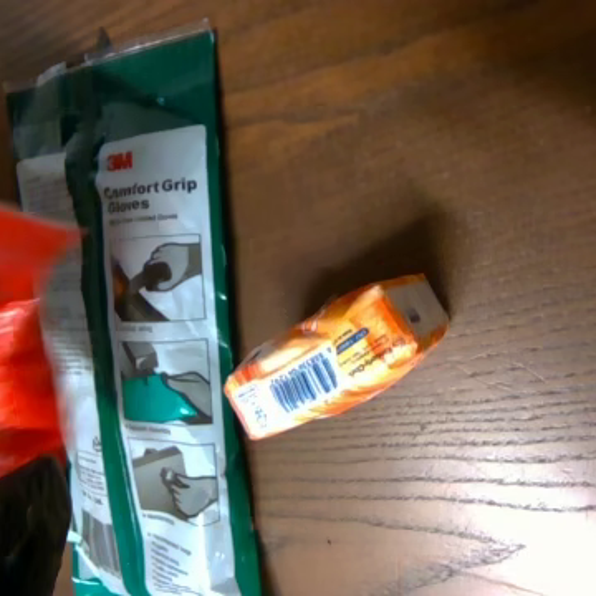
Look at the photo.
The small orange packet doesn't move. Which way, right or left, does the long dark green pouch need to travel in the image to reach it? Right.
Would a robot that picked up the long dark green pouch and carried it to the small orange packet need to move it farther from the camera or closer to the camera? Closer.
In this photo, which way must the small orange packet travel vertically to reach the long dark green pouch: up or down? Up.
